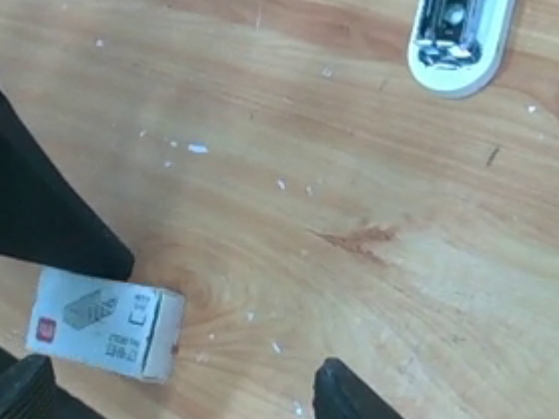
Prompt: If I'm looking through this camera, how far away is the surface at (x=539, y=133)?
A. 7.0 centimetres
B. 25.7 centimetres
C. 49.3 centimetres
D. 13.4 centimetres
Response: B.

Prompt: From the camera, how far is the surface at (x=331, y=117)?
A. 14.7 centimetres
B. 28.9 centimetres
C. 7.4 centimetres
D. 3.8 centimetres
Response: B.

Prompt: Going by depth from the camera, is the surface at (x=159, y=49) the nearer one relative to the surface at (x=429, y=253)?
A. No
B. Yes
Response: A.

Prompt: distance from camera to the surface at (x=491, y=139)?
A. 12.1 centimetres
B. 26.3 centimetres
C. 56.8 centimetres
Response: B.

Prompt: Where along the depth axis is the surface at (x=217, y=233), counting from the camera?
A. 6.4 centimetres
B. 29.9 centimetres
C. 13.9 centimetres
Response: B.

Prompt: Based on this photo, what's the distance between the surface at (x=217, y=233) and the surface at (x=429, y=253)?
A. 7.6 centimetres
B. 1.7 centimetres
C. 3.6 centimetres
D. 16.0 centimetres
Response: A.

Prompt: Estimate the camera's range to the surface at (x=39, y=165).
A. 42.8 centimetres
B. 26.9 centimetres
Response: B.

Prompt: dist the surface at (x=491, y=139) to the surface at (x=39, y=165)?
A. 13.9 centimetres
B. 9.0 centimetres
Response: A.

